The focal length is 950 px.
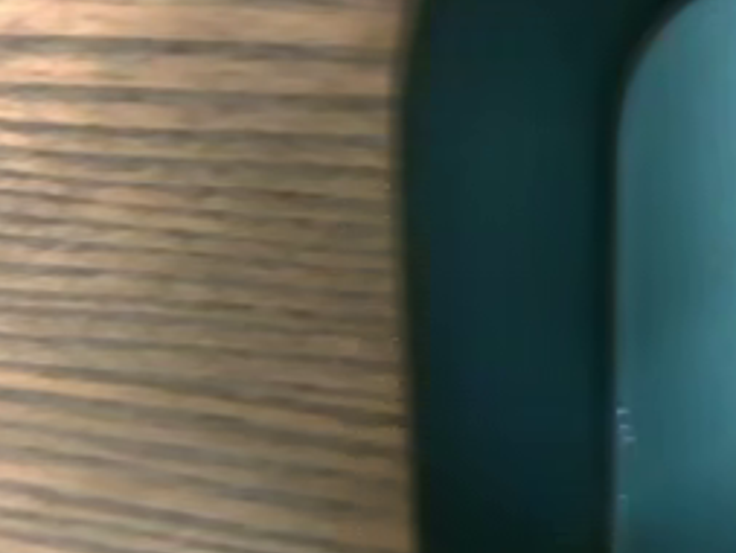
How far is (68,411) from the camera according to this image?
0.384 ft

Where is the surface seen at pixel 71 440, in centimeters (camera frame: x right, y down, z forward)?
(-3.4, 2.0, 11.8)

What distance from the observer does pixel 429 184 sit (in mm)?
96

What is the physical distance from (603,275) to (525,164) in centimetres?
1.3

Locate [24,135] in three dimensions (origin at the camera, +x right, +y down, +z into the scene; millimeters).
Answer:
(-37, -15, 112)

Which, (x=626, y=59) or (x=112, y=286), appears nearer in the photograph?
(x=626, y=59)

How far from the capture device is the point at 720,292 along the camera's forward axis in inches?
3.48

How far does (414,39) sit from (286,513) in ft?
0.179

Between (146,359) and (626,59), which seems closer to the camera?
(626,59)

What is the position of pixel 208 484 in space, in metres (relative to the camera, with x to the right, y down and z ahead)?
(-0.018, 0.024, 0.113)

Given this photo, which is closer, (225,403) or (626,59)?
(626,59)

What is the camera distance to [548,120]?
0.091 meters

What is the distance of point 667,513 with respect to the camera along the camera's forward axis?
0.307 feet

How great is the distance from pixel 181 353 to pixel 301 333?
15mm

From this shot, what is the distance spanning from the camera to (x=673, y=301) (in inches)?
3.55

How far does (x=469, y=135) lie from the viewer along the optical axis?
0.093m

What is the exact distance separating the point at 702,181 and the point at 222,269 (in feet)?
0.170

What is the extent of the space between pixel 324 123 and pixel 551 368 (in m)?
0.034

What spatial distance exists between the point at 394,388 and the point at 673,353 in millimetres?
30

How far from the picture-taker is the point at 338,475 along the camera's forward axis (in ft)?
0.351

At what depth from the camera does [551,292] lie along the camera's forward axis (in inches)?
3.69
